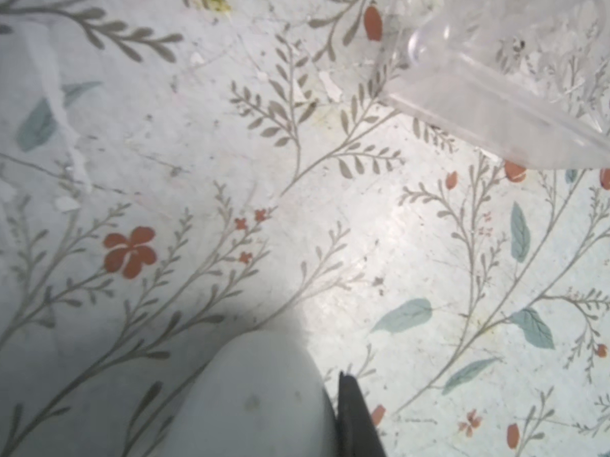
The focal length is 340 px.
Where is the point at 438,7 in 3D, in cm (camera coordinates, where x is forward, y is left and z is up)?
(11.6, -4.8, 7.5)

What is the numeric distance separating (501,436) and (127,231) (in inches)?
6.56

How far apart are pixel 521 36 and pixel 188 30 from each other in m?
0.126

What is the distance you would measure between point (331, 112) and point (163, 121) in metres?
0.051

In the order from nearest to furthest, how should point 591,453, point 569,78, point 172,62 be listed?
point 172,62, point 569,78, point 591,453

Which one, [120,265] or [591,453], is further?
[591,453]

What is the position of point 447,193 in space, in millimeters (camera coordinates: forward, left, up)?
(128, -55, 13)

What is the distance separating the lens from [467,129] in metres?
0.116

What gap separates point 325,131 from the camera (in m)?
0.111

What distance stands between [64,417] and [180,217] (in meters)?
0.059

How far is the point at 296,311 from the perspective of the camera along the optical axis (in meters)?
0.116

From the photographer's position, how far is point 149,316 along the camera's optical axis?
0.338 feet

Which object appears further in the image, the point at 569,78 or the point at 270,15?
the point at 569,78

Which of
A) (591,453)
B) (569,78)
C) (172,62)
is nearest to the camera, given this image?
(172,62)

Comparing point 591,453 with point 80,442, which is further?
point 591,453

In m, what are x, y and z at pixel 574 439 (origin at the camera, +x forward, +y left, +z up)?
(0.166, -0.129, -0.094)

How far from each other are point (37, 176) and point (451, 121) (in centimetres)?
12.4

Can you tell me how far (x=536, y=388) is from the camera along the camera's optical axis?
0.154 meters

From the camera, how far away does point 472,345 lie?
140mm

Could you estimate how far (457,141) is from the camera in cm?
12.7

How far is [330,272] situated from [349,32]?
0.248 ft

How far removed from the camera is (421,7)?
0.114 metres

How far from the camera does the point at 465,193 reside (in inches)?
5.15
